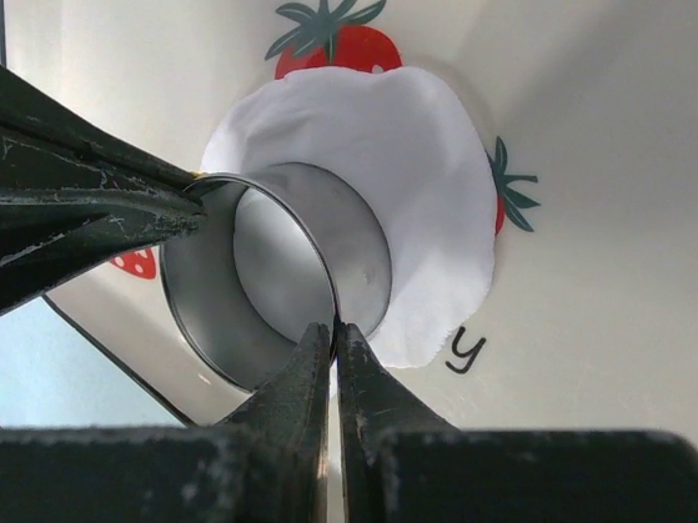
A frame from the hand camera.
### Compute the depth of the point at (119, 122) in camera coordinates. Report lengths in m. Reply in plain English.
Along the camera's viewing axis, the point at (119, 122) is 0.222 m out.

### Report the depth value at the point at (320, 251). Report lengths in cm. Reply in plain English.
The point at (320, 251) sits 14.8 cm from the camera.

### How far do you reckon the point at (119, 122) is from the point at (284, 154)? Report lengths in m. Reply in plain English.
Measured point to point, the point at (119, 122) and the point at (284, 154) are 0.091 m apart.

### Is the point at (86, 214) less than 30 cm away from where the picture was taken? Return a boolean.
True

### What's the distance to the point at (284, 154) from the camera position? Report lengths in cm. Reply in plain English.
The z-distance from the camera to the point at (284, 154) is 17.5 cm.

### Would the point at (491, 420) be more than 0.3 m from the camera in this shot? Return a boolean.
False

